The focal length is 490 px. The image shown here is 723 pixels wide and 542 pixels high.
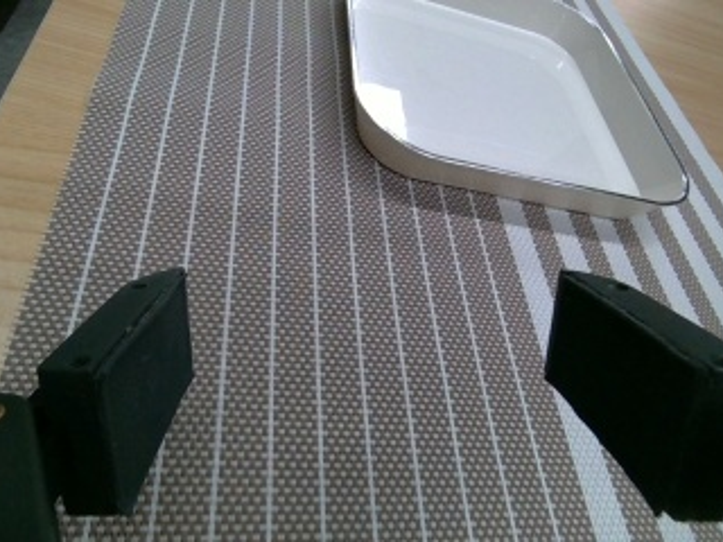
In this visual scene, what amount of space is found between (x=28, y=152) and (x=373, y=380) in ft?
0.403

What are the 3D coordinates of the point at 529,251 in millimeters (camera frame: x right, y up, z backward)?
(63, 7, -188)

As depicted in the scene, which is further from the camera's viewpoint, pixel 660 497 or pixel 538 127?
pixel 538 127

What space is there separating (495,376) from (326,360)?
5.4 centimetres

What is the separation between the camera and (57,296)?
121 mm

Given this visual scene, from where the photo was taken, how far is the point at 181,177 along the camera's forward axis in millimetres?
153

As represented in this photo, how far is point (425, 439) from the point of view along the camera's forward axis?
134 millimetres

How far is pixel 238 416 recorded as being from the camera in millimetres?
120

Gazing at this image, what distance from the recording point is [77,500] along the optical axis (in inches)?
2.51

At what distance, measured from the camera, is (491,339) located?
16.0 centimetres

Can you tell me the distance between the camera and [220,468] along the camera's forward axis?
4.43 inches

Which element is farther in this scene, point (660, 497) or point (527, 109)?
point (527, 109)

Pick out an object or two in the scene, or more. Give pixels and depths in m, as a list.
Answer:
- mat [301, 339]: 0.137 m
- white tray [504, 102]: 0.240 m

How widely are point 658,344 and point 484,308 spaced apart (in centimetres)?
9.2

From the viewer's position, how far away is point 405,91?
0.718ft

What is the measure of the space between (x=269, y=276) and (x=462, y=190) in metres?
0.089

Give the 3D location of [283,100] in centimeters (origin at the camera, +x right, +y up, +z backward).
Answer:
(-3.1, 6.6, -18.9)

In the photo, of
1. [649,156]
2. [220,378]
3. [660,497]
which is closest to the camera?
[660,497]
